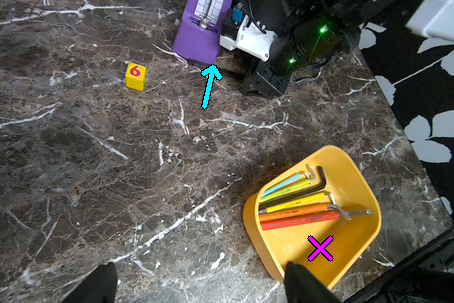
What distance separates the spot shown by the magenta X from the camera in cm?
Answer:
37.0 cm
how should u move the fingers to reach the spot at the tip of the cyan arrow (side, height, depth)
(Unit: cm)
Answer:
right by 2.0 cm, up by 5.4 cm, forward by 40.1 cm
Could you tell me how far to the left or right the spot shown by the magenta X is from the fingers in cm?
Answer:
right by 21.2 cm
